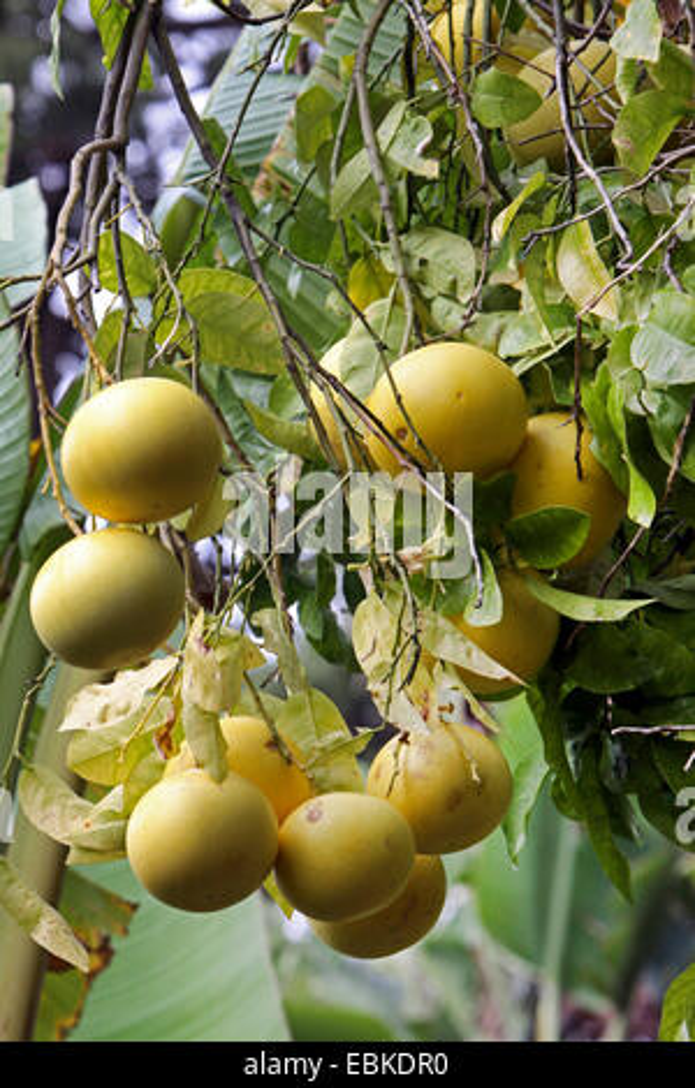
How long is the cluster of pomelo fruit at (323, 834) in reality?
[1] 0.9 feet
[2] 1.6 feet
[1]
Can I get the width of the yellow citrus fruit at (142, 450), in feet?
0.4 feet
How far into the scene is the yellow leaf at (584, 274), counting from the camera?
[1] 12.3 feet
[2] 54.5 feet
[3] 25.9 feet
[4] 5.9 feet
[4]
